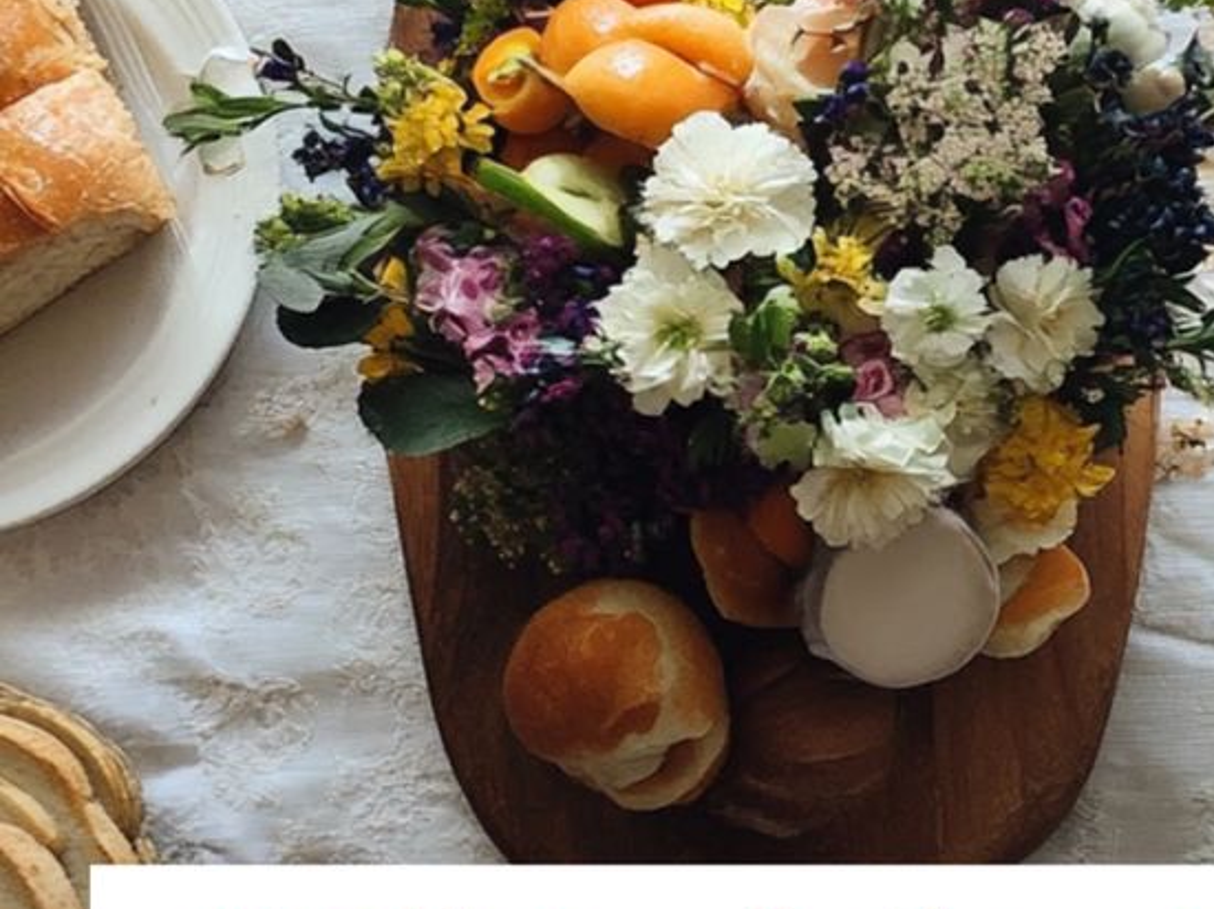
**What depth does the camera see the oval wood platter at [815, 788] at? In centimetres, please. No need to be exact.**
approx. 132 centimetres

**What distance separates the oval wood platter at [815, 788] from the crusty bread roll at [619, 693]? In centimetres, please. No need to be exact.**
approx. 9 centimetres

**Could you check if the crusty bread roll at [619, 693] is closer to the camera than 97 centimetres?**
no

